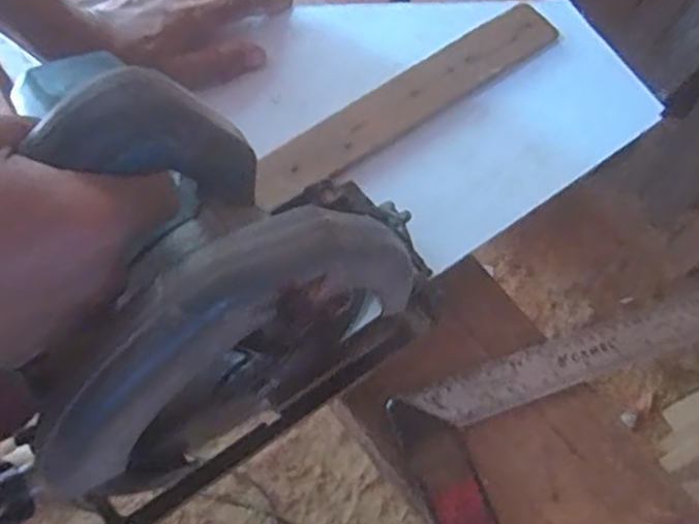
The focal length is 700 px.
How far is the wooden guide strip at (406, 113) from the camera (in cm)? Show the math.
Edge pixels: (256, 193), (545, 17)
Actual size ≈ 24.8 cm
Apparent size = sqrt((545 - 256)^2 + (193 - 17)^2) = 338 px
Depth = focal length * actual size / apparent size = 700 * 24.8 / 338 = 51.4 cm
